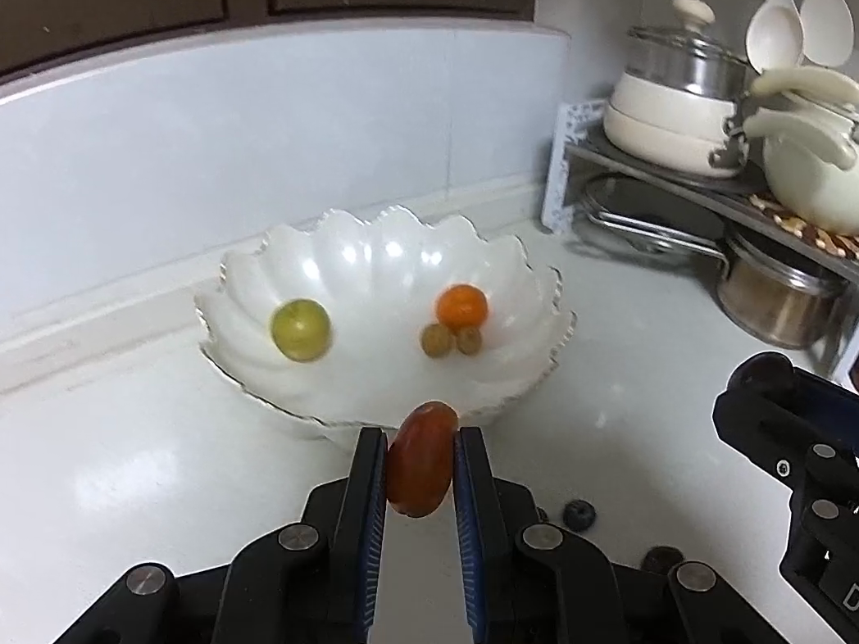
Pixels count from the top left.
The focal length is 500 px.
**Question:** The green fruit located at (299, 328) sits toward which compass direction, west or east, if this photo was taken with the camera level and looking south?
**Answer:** East.

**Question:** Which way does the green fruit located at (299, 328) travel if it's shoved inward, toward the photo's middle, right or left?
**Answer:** Right.

